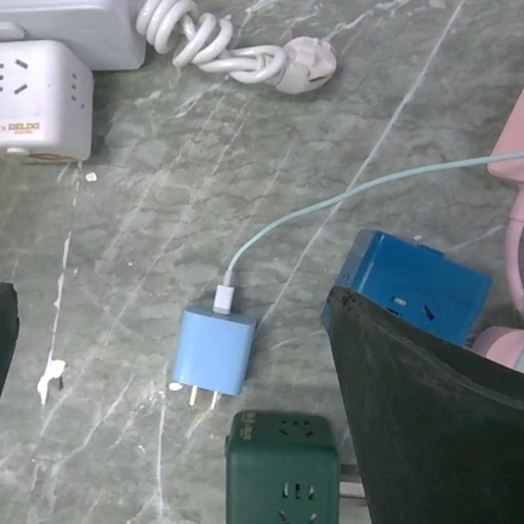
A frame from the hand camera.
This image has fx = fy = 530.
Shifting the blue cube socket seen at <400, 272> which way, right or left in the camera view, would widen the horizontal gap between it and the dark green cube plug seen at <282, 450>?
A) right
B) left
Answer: A
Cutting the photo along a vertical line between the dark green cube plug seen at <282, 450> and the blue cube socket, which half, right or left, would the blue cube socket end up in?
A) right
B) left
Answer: A
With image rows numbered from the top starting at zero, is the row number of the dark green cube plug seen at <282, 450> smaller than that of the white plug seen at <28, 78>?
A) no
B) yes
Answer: A
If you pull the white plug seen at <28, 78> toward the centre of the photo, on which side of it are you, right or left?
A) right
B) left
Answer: A
